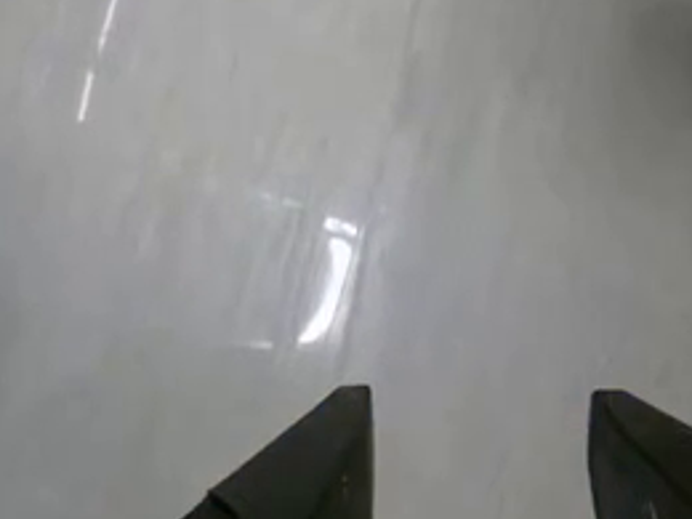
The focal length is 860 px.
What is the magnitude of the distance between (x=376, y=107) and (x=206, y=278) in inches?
4.04

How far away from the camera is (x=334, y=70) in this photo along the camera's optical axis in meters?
0.370

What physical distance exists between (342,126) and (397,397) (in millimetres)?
117

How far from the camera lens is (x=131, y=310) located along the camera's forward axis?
0.344 metres

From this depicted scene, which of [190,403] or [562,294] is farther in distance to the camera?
[562,294]

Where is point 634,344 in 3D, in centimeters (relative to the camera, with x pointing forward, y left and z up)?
(38.8, -13.3, -3.9)

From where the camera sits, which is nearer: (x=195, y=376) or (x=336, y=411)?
(x=336, y=411)

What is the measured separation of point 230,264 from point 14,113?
101 mm

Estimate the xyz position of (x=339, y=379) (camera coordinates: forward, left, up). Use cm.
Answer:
(35.8, 0.2, -5.0)

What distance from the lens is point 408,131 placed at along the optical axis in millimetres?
375

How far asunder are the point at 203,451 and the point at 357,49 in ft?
0.590

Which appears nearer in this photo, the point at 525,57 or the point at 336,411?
the point at 336,411

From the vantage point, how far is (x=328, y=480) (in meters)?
0.078

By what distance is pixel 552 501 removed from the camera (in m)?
0.372

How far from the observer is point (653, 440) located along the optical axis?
0.087 m

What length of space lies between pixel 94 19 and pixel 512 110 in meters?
0.180

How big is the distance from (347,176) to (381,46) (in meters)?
0.060

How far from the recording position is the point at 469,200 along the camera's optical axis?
0.378m

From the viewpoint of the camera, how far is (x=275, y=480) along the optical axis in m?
0.079

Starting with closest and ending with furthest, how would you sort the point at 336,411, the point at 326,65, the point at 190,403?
the point at 336,411 < the point at 190,403 < the point at 326,65

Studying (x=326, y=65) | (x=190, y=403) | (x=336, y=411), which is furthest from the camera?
(x=326, y=65)

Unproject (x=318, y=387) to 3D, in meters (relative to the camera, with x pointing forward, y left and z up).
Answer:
(0.356, 0.011, -0.053)

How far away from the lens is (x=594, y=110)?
395 millimetres
